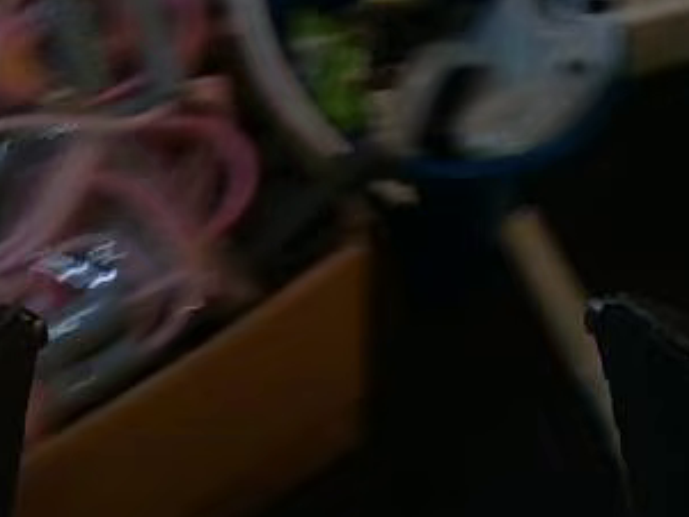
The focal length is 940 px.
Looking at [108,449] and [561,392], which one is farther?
[561,392]

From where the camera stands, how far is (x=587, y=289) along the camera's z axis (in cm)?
100.6

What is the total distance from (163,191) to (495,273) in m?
0.472

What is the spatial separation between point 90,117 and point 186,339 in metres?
0.172

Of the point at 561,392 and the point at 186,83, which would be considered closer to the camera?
the point at 186,83

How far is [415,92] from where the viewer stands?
2.593 ft

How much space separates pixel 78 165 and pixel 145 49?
10.9cm

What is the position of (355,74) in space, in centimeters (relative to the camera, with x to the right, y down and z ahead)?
(0.9, -15.4, 77.7)

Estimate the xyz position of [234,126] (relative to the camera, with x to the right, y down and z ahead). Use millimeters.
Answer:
(-84, -100, 704)

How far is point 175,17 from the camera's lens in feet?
2.292

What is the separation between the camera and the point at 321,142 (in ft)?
2.309

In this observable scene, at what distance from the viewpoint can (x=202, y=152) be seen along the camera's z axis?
27.15 inches

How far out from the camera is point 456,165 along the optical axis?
73.1 cm

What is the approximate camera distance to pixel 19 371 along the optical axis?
10.0 centimetres

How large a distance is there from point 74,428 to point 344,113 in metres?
0.333

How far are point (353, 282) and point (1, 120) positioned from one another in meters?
0.265

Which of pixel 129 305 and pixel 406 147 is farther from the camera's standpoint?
pixel 406 147

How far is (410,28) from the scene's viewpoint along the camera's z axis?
2.695ft

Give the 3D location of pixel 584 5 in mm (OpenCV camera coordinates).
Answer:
(206, -218, 818)

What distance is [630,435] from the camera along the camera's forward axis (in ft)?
0.354

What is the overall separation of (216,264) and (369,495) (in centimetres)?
36.7
